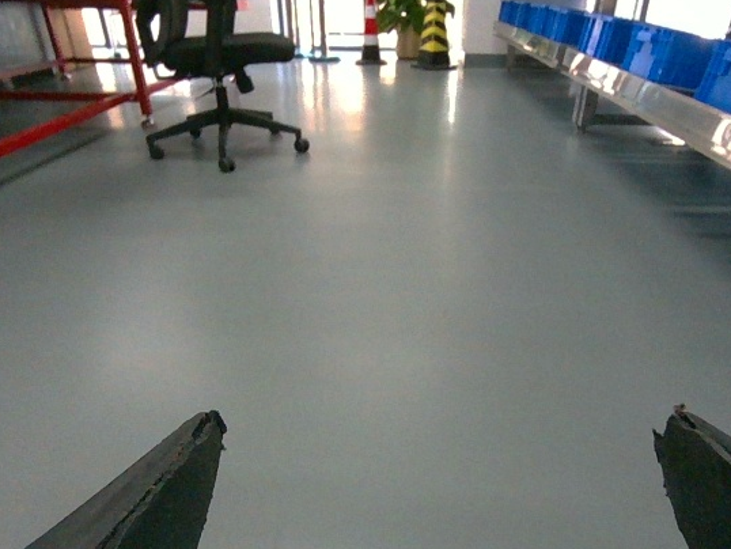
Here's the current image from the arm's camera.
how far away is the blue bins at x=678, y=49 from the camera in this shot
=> approximately 1.59 m
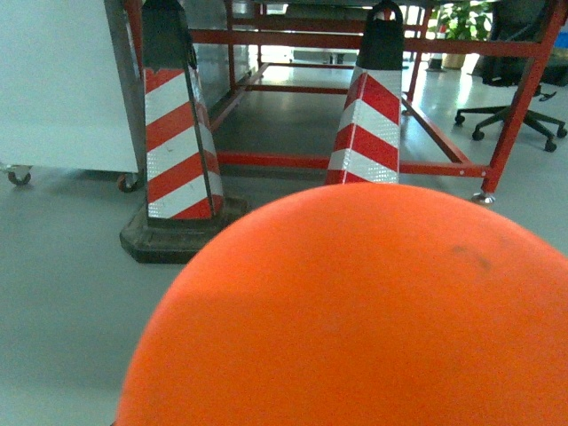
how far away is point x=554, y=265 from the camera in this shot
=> approximately 0.08 m
